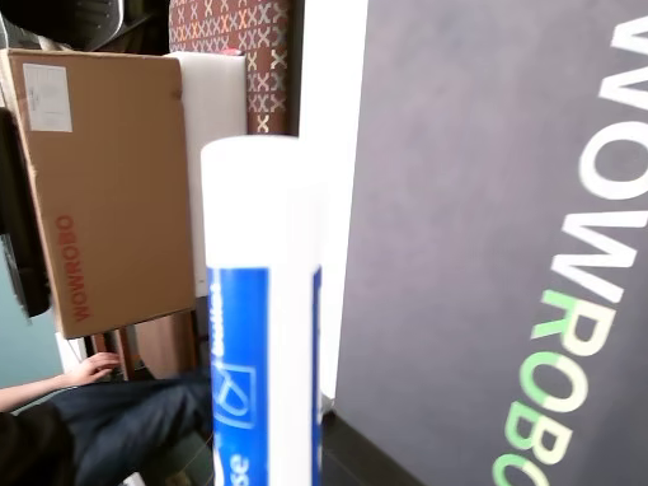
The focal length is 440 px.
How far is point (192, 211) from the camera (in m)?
0.753
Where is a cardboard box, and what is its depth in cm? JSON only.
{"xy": [99, 116], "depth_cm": 60.3}
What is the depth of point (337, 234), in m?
0.420
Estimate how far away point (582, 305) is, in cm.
25.9
